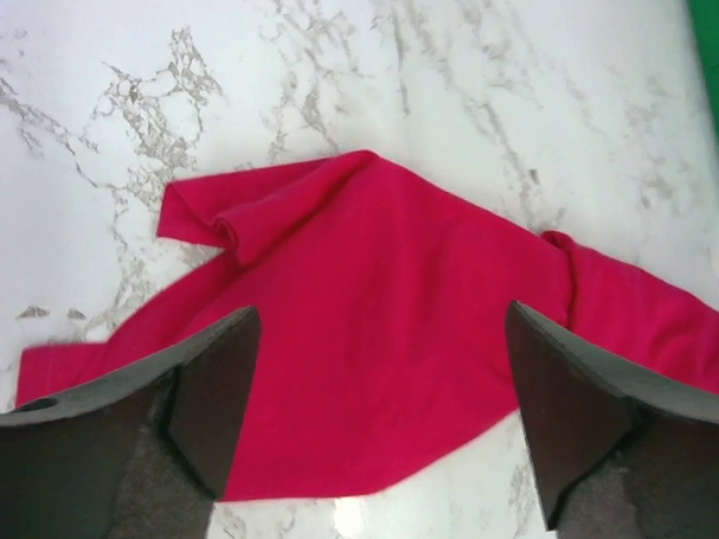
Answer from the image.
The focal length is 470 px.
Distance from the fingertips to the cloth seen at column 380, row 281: 0.15 metres.
